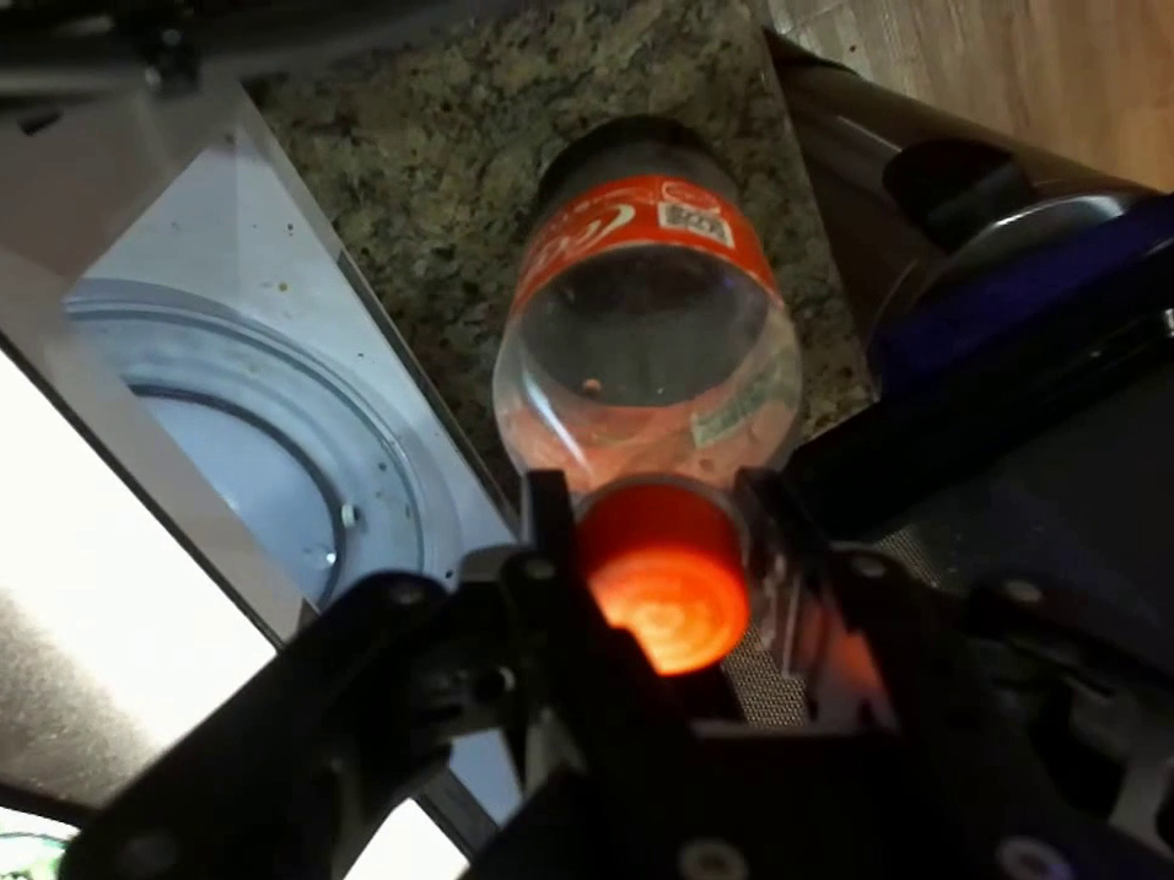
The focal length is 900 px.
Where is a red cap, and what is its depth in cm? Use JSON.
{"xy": [661, 556], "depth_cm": 14.8}
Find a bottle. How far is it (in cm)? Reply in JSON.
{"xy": [650, 347], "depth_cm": 19.5}
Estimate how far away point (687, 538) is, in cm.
15.0
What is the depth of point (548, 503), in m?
0.151
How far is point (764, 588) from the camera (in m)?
0.152
